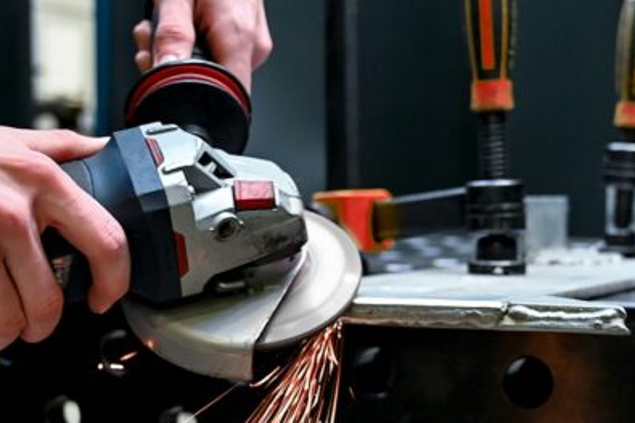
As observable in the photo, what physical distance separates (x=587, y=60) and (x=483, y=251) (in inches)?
47.7

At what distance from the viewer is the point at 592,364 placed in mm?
823

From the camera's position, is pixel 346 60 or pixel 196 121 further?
pixel 346 60

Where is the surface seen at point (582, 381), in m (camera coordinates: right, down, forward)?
(0.20, 0.13, 0.83)

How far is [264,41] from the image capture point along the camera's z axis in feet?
3.40

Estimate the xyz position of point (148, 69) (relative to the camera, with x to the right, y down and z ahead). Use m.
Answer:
(-0.14, -0.12, 0.94)

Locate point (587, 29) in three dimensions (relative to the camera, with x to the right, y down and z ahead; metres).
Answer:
(0.56, -0.38, 2.32)

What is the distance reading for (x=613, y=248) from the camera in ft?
4.96

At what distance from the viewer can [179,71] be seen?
2.79ft

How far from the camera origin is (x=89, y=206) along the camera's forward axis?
2.31 ft

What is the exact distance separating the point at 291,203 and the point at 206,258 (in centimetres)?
8

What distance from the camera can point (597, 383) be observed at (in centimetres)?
82

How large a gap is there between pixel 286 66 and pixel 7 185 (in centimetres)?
181

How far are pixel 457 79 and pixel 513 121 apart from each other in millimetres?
163

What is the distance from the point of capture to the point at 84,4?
528 cm

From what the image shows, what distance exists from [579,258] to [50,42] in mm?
4095

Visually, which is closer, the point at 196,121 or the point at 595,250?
the point at 196,121

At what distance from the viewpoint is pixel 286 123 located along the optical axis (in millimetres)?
2471

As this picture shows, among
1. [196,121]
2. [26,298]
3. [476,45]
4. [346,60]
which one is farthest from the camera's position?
[346,60]

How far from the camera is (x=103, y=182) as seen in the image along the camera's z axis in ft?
2.39

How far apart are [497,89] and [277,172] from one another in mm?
555

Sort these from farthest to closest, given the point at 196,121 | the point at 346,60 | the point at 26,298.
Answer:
the point at 346,60 → the point at 196,121 → the point at 26,298

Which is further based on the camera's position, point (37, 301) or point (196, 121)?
point (196, 121)
